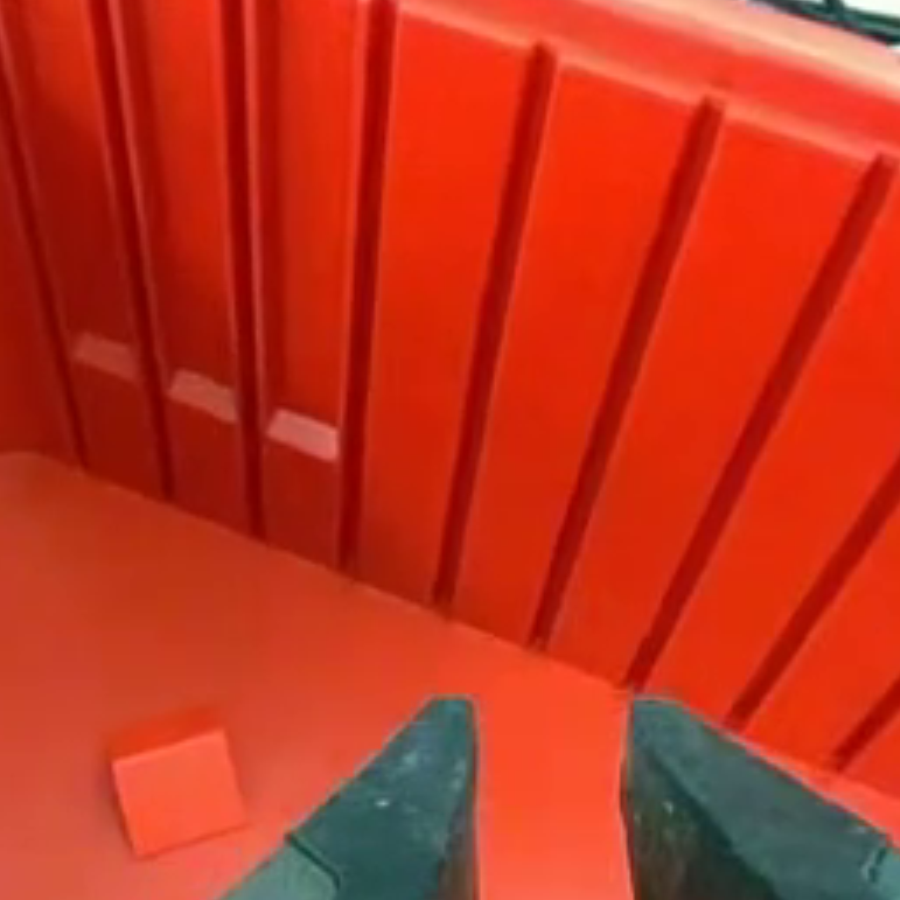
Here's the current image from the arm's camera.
[INFO] the small red block distance to camera (millimetres): 308
[INFO] the small red block span across (millimetres): 32
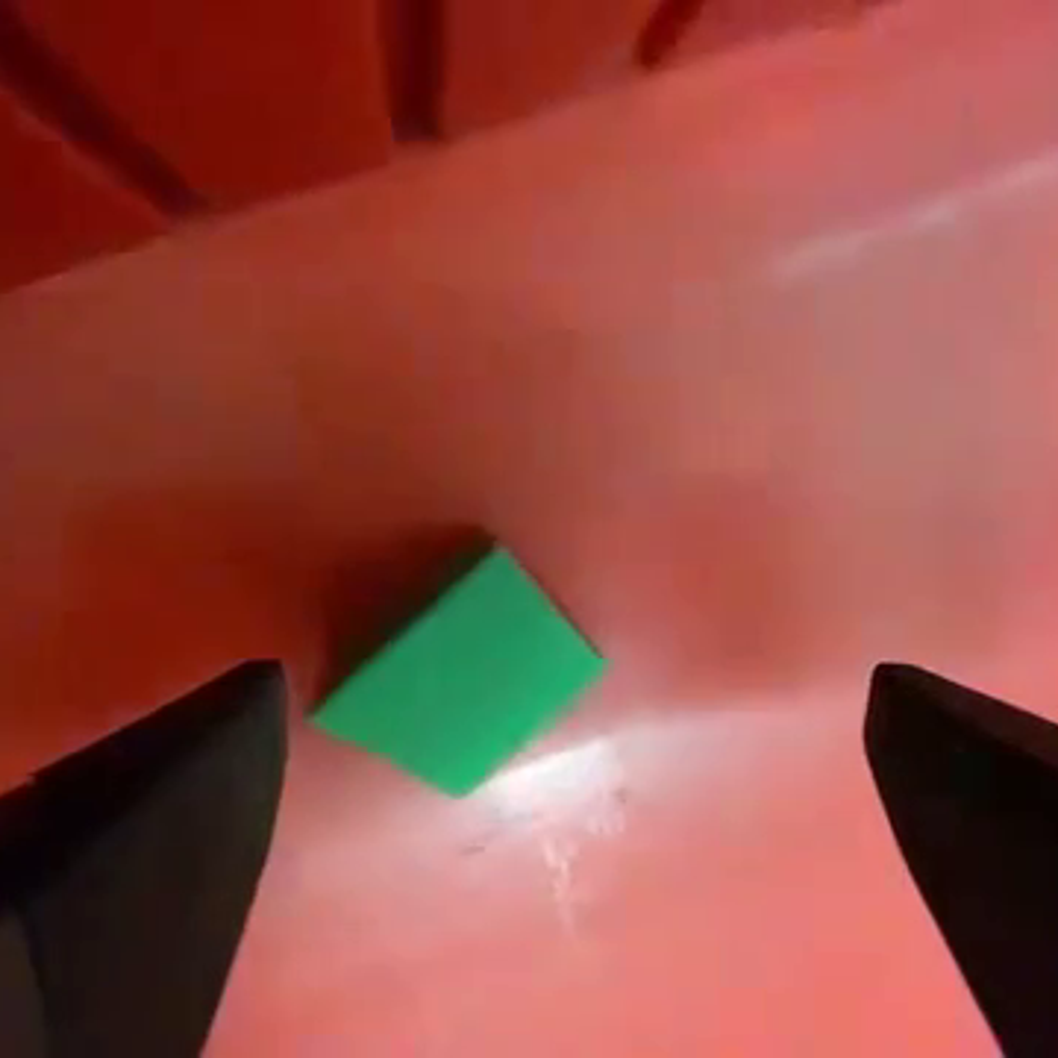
[INFO] the green block at column 489, row 665 distance to camera (millimetres): 131
[INFO] the green block at column 489, row 665 span across (millimetres): 31
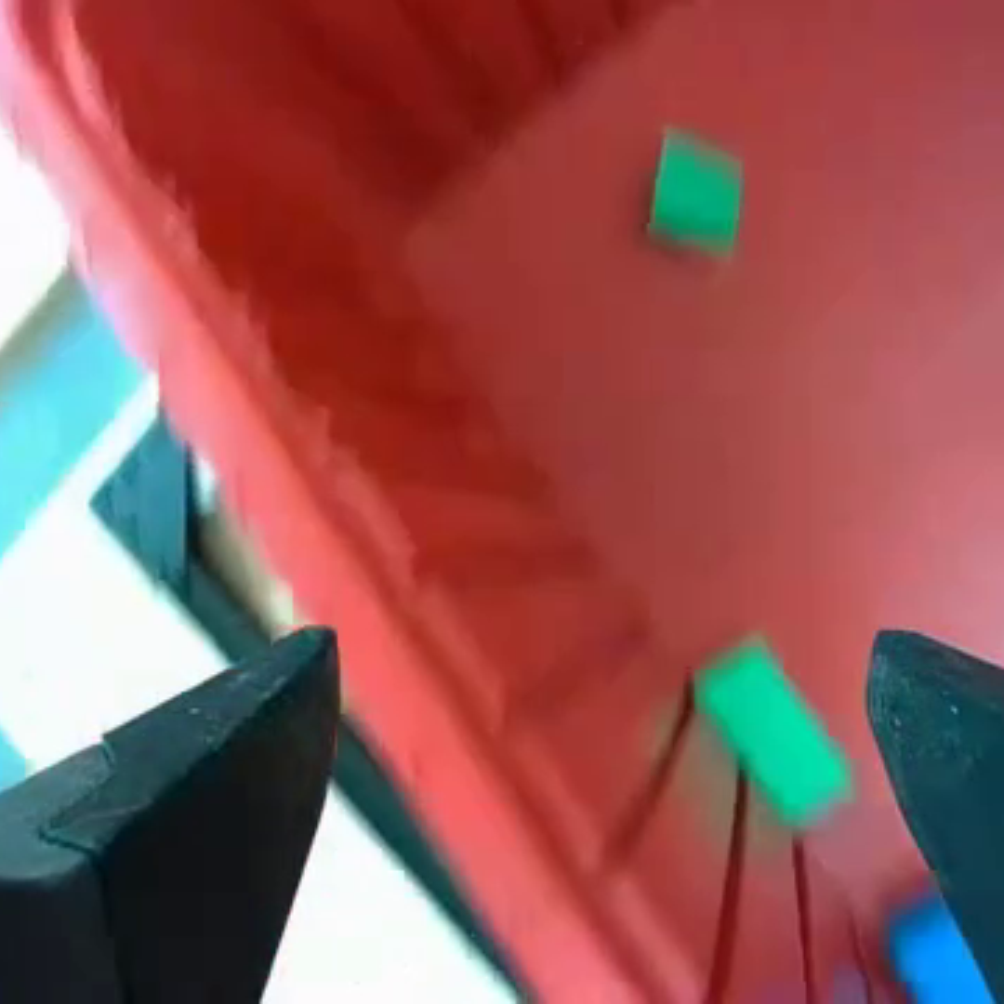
[INFO] the small green block at column 698, row 182 distance to camera (millimetres): 357
[INFO] the small green block at column 698, row 182 span across (millimetres): 33
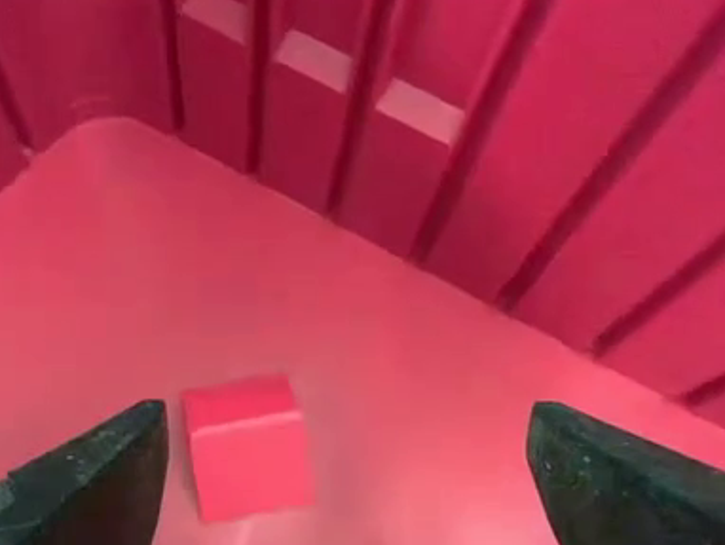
[INFO] the red block distance to camera (millimetres): 166
[INFO] the red block span across (millimetres): 30
